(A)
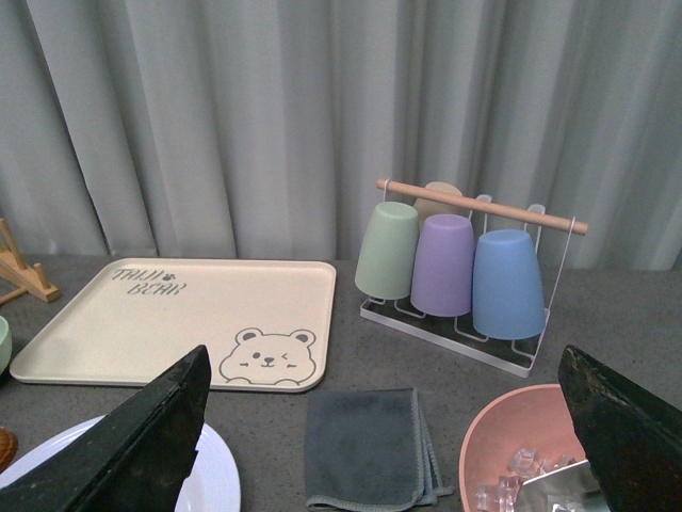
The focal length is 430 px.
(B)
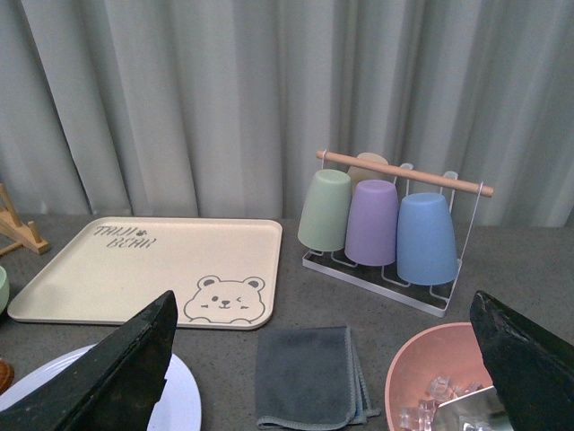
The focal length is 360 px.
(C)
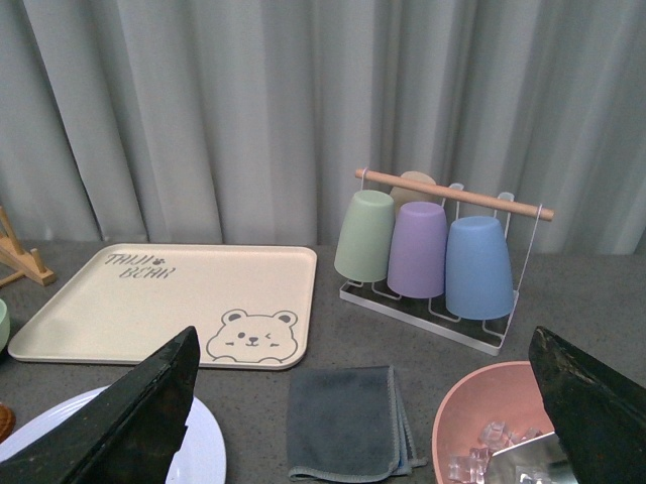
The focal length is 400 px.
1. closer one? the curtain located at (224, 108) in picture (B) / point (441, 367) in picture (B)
point (441, 367) in picture (B)
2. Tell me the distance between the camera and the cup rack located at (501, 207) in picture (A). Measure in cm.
around 49cm
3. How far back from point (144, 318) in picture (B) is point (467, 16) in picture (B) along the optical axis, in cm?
around 46cm
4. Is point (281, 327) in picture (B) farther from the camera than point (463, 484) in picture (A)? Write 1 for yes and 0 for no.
1
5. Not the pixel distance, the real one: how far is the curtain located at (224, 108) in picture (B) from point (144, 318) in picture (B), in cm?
around 59cm
